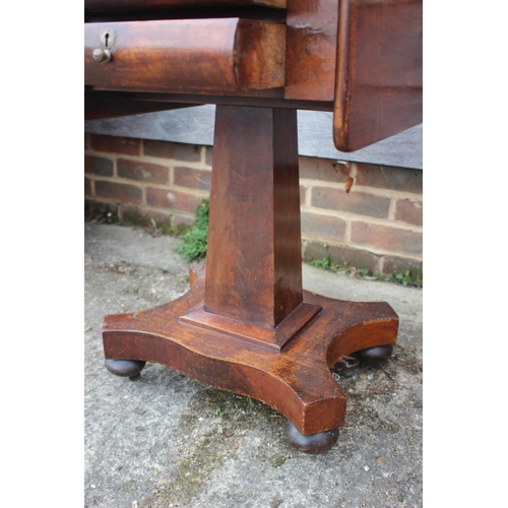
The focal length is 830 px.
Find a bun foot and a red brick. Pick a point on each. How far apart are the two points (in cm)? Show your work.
Bun foot: at (312, 439), depth ≈ 137.3 cm
Red brick: at (351, 201), depth ≈ 208.2 cm
Gap in the image plane ≈ 46.4 cm
Depth gap = 208.2 - 137.3 = 70.9 cm
Total distance = √(gap in the image plane² + depth gap²) = √(46.4² + 70.9²) = 84.7 cm
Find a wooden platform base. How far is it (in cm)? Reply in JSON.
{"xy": [257, 362], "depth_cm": 144.7}
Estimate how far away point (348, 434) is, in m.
1.465
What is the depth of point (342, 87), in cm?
116.7
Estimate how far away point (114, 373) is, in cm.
158.6
